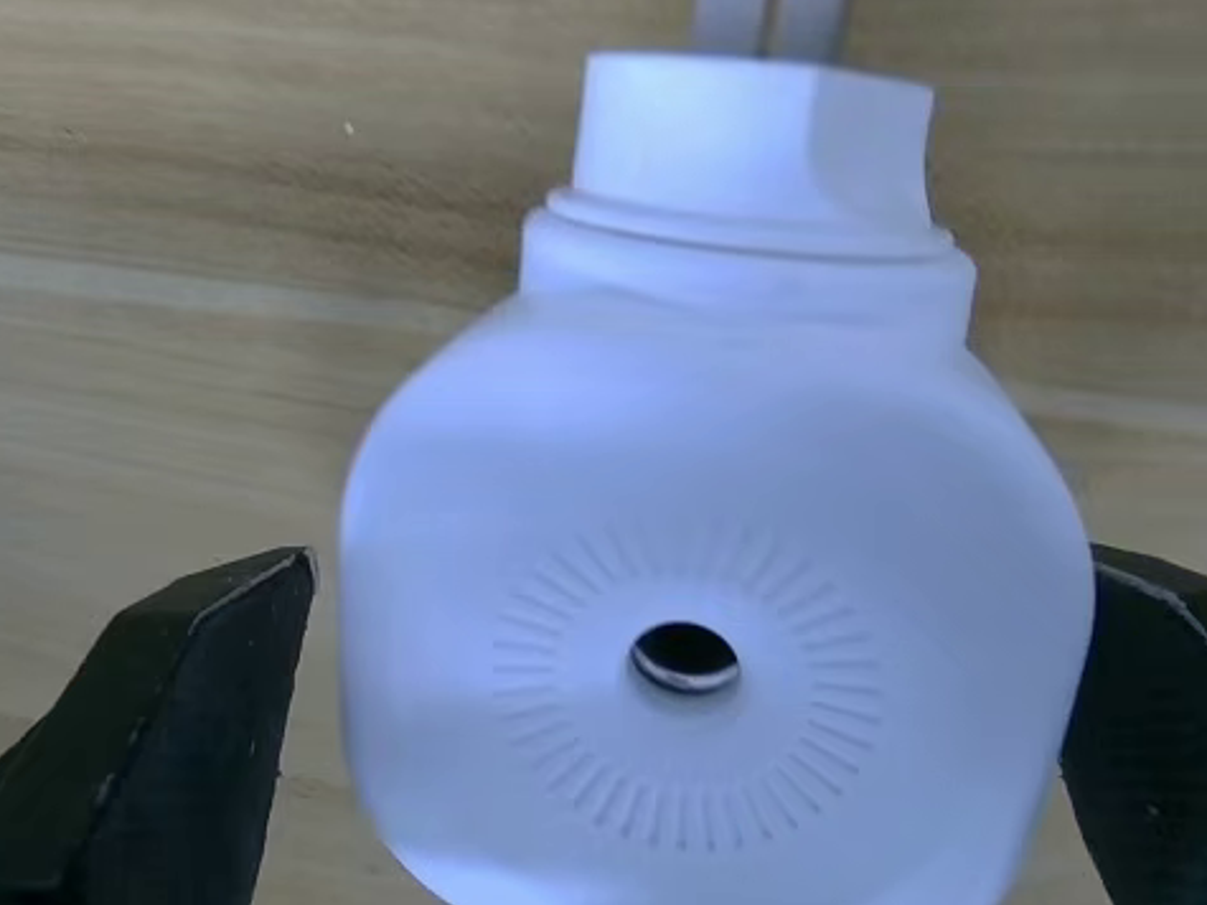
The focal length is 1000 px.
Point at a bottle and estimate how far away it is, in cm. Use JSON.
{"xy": [717, 573], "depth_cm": 7.3}
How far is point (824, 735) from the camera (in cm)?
7.7
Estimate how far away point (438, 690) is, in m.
0.081
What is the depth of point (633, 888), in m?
0.086
